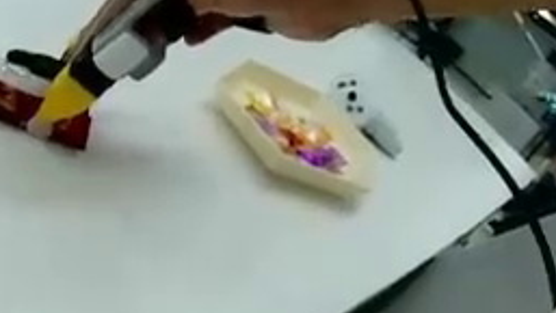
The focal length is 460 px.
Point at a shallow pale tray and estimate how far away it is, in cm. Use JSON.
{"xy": [230, 98], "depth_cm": 46.3}
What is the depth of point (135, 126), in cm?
39.1
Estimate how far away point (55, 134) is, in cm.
31.8
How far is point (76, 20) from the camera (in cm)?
48.4
